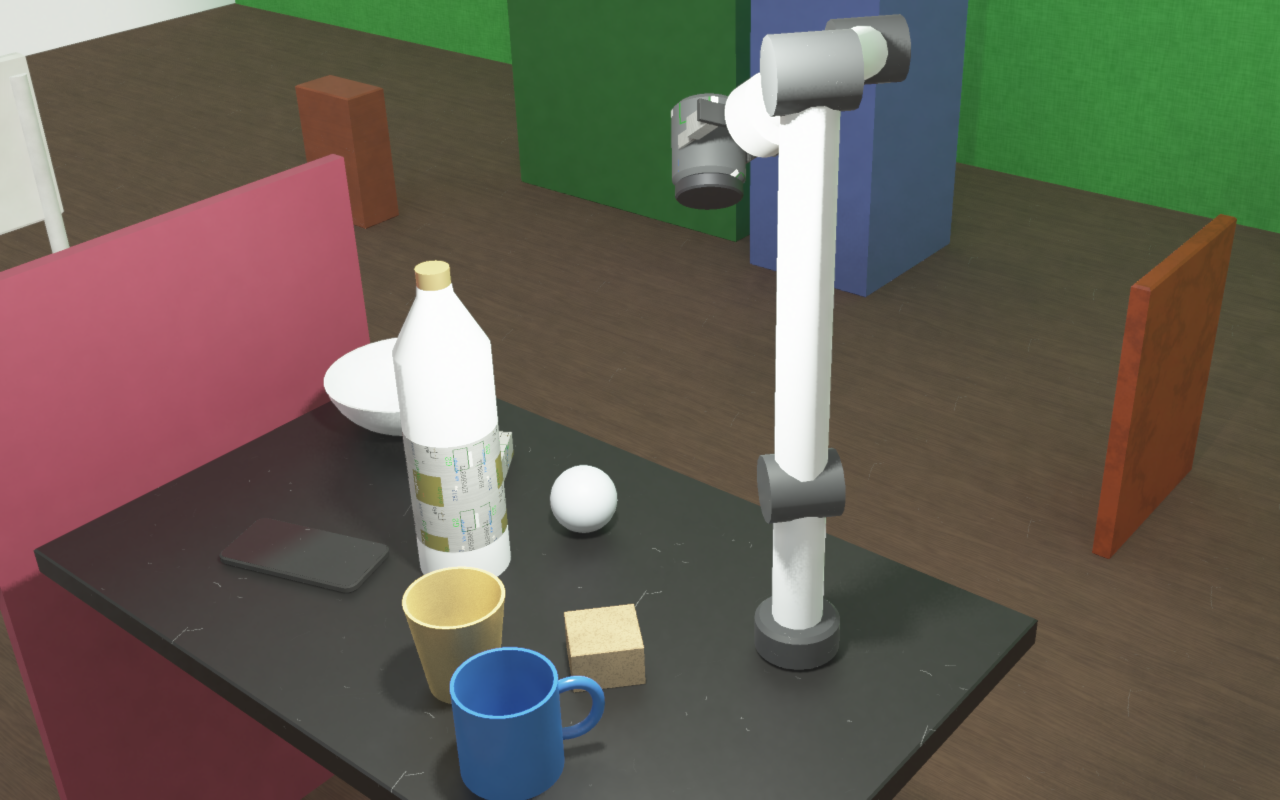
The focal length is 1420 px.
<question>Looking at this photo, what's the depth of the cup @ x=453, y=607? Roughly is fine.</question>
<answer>1.2 m.</answer>
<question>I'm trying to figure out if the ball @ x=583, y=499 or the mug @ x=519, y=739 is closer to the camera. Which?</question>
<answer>The mug.</answer>
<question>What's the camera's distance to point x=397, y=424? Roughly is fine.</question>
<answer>1.5 m.</answer>
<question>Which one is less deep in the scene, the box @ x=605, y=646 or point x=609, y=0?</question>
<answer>The box @ x=605, y=646.</answer>
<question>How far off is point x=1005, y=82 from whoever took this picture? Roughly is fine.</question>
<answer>3.9 m.</answer>
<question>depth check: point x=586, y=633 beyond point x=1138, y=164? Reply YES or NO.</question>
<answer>NO.</answer>
